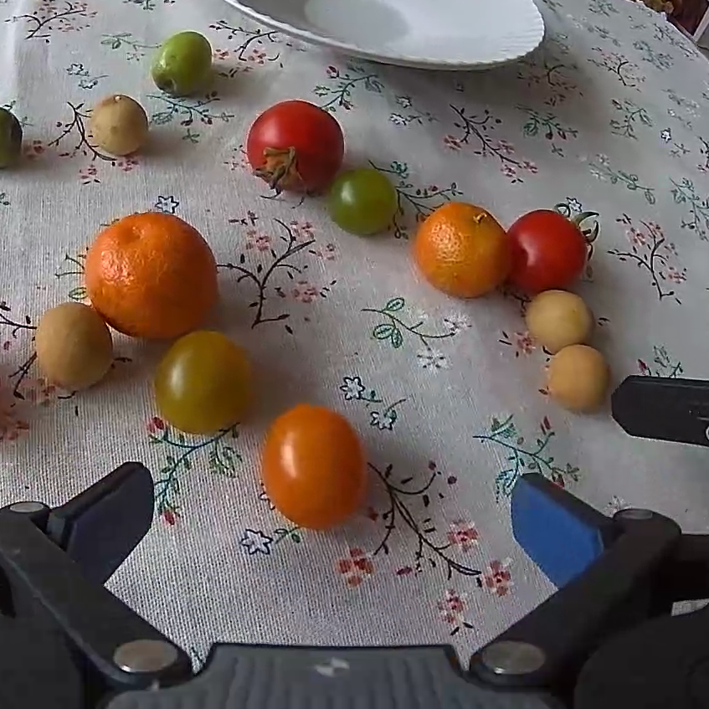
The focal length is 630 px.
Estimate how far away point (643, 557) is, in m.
0.079
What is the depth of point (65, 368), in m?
0.175
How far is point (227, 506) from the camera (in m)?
0.178
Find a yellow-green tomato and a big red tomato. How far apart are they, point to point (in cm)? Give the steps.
Yellow-green tomato: at (203, 377), depth: about 17.6 cm
Big red tomato: at (296, 142), depth: about 23.2 cm
Difference across the image: about 8.9 cm
Depth difference = 23.2 - 17.6 = 5.6 cm
Distance = sqrt(difference across the image^2 + depth difference^2) = sqrt(8.9^2 + 5.6^2) = 10.5 cm
